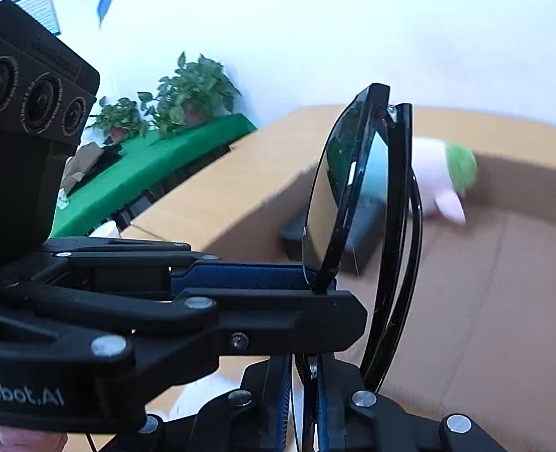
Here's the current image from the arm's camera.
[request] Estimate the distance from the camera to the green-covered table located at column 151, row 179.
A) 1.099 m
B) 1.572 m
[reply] A) 1.099 m
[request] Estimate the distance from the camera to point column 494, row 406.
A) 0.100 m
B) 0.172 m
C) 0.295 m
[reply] B) 0.172 m
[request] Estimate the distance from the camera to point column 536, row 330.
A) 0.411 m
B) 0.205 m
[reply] B) 0.205 m
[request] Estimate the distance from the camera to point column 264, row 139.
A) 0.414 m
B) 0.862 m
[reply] B) 0.862 m
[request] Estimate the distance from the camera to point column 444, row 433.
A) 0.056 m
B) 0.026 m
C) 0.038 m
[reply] A) 0.056 m
